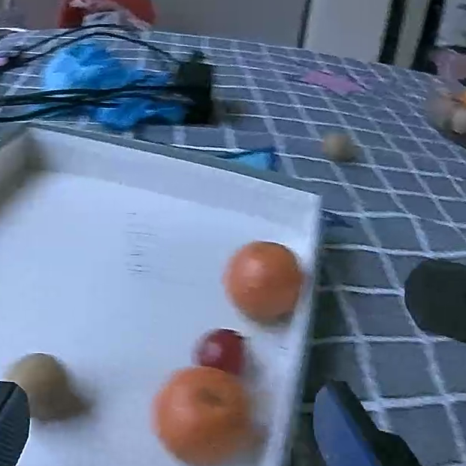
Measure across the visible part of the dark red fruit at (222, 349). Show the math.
Actual span ≈ 2.1 cm
Opposite edges: (199, 343), (246, 356)
Span in the image = √((246 − 199)² + (356 − 343)²) = 49 px
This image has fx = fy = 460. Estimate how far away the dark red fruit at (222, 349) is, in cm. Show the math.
Distance from the camera = focal length × actual span / span in the image = 460 × 2.1 / 49 = 19.7 cm
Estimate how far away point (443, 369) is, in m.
0.212
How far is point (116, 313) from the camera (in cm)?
22.4
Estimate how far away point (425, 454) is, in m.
0.175
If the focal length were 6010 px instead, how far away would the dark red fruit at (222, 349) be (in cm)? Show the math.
Distance from the camera = focal length × actual span / span in the image = 6010 × 2.1 / 49 = 257.6 cm
